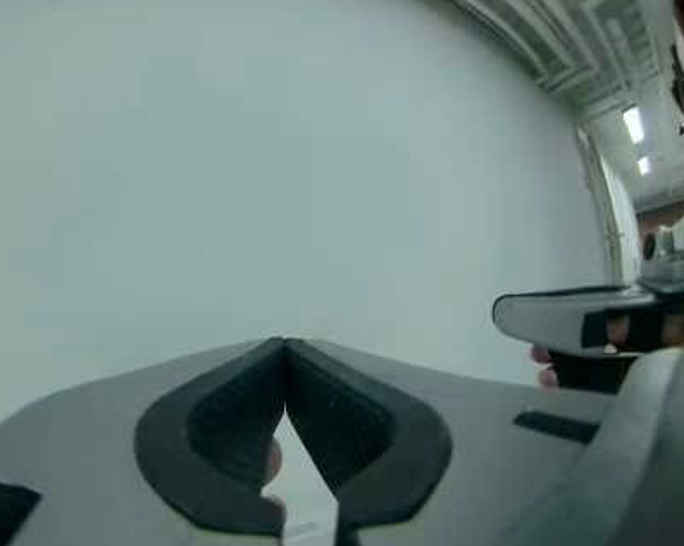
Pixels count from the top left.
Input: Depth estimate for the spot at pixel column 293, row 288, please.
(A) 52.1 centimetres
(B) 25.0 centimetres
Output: (A)
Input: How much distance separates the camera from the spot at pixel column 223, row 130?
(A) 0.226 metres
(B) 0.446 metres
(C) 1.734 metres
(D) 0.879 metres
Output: (B)
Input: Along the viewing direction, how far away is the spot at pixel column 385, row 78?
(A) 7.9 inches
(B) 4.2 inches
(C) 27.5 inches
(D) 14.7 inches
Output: (C)
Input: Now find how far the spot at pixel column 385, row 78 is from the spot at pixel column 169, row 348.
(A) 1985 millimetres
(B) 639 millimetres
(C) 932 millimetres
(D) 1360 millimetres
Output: (C)
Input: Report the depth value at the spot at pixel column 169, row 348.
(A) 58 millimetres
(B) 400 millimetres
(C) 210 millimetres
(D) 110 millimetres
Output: (B)
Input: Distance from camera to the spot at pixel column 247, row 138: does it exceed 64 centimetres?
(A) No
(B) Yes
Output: (A)
